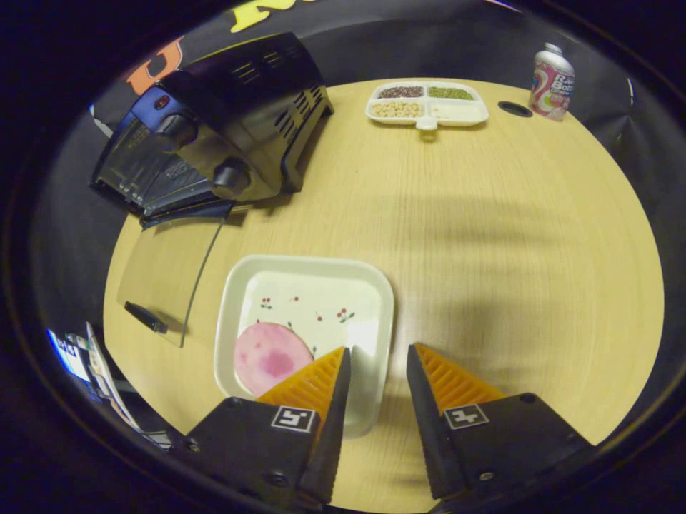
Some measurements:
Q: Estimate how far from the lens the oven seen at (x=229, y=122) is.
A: 12.3 centimeters
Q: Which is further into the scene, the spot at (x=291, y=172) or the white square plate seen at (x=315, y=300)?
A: the spot at (x=291, y=172)
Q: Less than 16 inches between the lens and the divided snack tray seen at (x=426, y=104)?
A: yes
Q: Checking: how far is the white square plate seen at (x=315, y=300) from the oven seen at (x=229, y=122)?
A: 16.8 centimeters
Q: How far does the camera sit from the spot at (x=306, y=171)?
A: 23.7 centimeters
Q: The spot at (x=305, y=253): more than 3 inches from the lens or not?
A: yes
